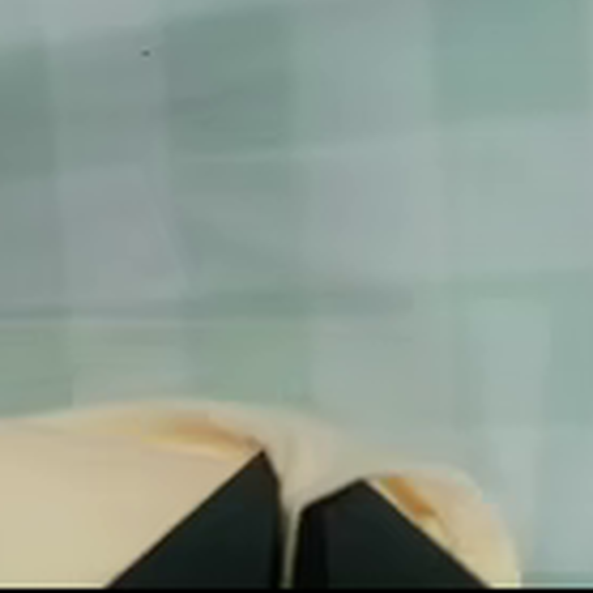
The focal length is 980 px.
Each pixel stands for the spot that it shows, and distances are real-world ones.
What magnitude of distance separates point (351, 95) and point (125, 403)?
119mm

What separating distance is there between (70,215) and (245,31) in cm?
8.1

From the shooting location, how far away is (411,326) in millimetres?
279

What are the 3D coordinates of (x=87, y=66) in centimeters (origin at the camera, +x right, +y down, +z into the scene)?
(-6.5, -7.2, 30.3)

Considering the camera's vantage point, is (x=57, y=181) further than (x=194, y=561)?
Yes

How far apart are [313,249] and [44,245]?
0.091 m

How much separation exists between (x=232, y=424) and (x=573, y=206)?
0.390 feet

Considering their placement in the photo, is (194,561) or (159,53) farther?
(159,53)

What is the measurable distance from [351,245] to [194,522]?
0.143 meters

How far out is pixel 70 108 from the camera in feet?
1.004

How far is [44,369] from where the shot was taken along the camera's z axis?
1.048ft

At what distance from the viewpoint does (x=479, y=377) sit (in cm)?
27.4

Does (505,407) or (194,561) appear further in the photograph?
(505,407)

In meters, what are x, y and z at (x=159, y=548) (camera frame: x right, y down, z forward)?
(-0.020, 0.037, 0.143)

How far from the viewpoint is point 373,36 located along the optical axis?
10.80 inches

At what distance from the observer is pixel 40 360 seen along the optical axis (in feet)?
1.048

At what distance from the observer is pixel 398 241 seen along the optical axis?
27.8 cm

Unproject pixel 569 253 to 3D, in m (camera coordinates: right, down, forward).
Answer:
(0.073, -0.011, 0.264)

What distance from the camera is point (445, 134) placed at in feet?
0.888

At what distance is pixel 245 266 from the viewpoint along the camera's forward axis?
0.293 metres

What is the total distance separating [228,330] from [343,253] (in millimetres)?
44
